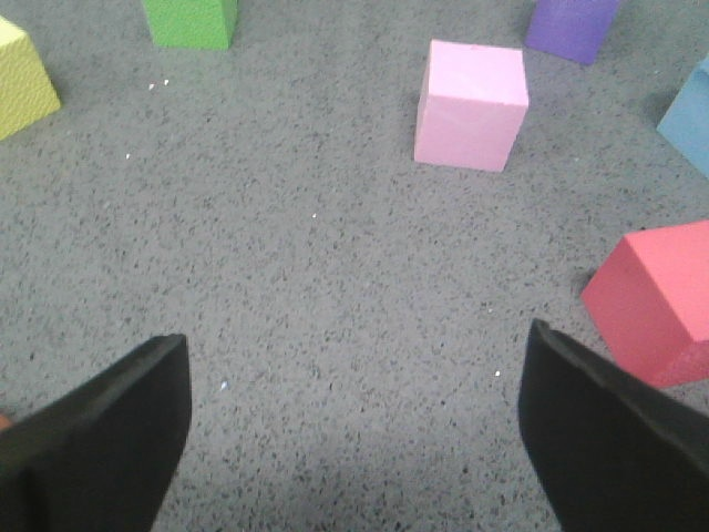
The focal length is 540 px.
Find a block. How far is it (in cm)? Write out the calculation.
Pixel: (473, 102)
Opposite edges: (466, 166), (480, 45)
Size in the image = √((480 − 466)² + (166 − 45)²) = 122 px
True size ≈ 8.0 cm
Depth = focal length × true size ÷ size in the image = 540 × 8.0 ÷ 122 = 35.4 cm
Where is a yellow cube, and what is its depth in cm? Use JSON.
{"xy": [28, 96], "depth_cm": 36.8}
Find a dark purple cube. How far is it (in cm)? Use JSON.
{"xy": [567, 28], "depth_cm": 45.0}
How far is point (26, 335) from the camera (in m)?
0.285
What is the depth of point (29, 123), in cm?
37.9
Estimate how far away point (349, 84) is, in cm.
43.1
